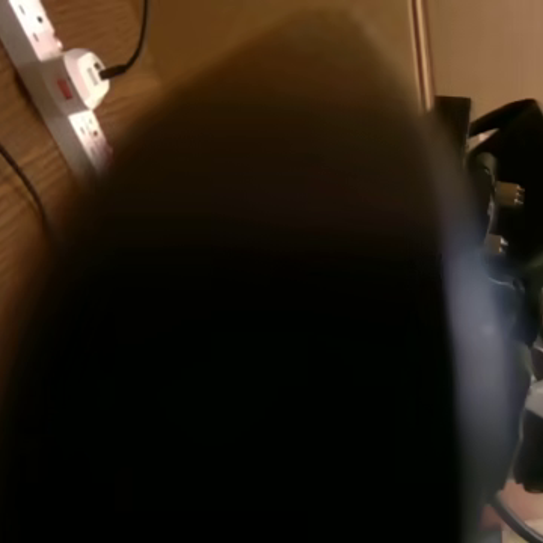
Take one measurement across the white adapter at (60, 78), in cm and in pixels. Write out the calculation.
Real size ≈ 6.6 cm
Edges: (31, 94), (97, 59)
Size in the image = √((97 - 31)² + (94 - 59)²) = 75 px
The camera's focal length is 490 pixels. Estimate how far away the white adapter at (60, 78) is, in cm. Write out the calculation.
Distance = focal length × real size / size in the image = 490 × 6.6 / 75 = 43.1 cm
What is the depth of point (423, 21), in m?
0.797
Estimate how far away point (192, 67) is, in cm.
81.3
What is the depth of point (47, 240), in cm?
41.6
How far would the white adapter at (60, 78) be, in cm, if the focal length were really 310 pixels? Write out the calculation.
Distance = focal length × real size / size in the image = 310 × 6.6 / 75 = 27.3 cm
